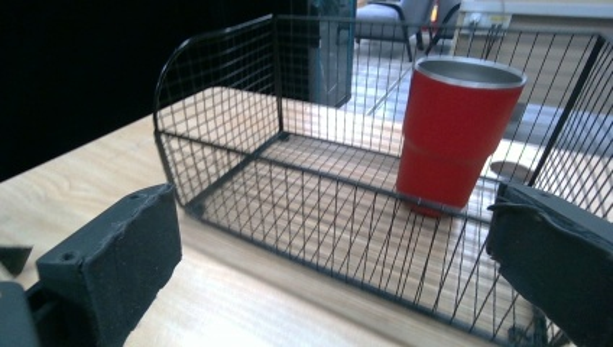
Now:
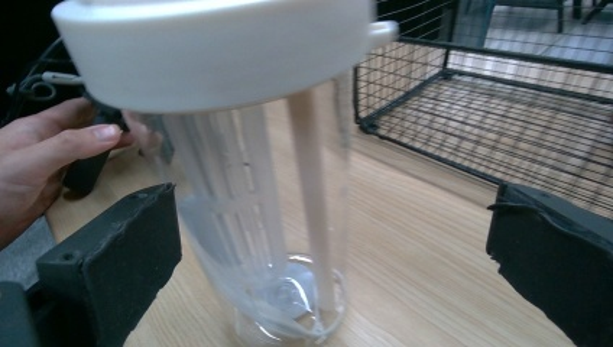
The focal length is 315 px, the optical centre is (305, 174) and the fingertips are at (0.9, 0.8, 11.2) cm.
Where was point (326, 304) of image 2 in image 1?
out of view
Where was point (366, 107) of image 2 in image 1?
[196, 182]
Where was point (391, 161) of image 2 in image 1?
[211, 249]
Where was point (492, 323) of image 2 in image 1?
out of view
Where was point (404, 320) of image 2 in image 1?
out of view
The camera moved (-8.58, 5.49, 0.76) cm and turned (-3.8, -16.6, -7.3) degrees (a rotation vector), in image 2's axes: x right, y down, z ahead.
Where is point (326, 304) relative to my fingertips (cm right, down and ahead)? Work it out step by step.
Same point in image 1: out of view, so can't triangulate
Estimated depth ≈ 17.8 cm
Right of the camera = (x - centre x) · depth / focal length = (326 - 305) · 17.8 / 315 = 1.2 cm
Down from the camera = (y - centre y) · depth / focal length = (304 - 174) · 17.8 / 315 = 7.3 cm
From the fingertips = (right, down, depth) - fingertips = (1.2, 7.3, 17.8) - (0.9, 0.8, 11.2) = (0.3, 6.5, 6.6) cm
Between the fingers? no
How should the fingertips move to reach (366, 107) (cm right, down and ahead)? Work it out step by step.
Same point in image 1: (196, 182)
Lens distortion: small
Without the rotation = (196, 182) rotated by (3.8, 16.6, 7.3) degrees = (292, 154)
Disparity in x = 292 - 366 = -74 px
Pixels from centre = 292 - 305 = -13 px
Depth = (focal length · move right - pixels from centre · move ahead) / disparity = (315 · (-8.58) - (-13) · 0.76) / (-74) = (-2702.7 - (-9.88)) / (-74) = -2692.82 / (-74) = 36.4 cm
Right of the camera = (x - centre x) · depth / focal length = (366 - 305) · 36.4 / 315 = 7.0 cm
Down from the camera = (y - centre y) · depth / focal length = (107 - 174) · 36.4 / 315 = -7.7 cm
From the fingertips = (right, down, depth) - fingertips = (7.0, -7.7, 36.4) - (0.9, 0.8, 11.2) = (6.1, -8.5, 25.2) cm
Between the fingers? no
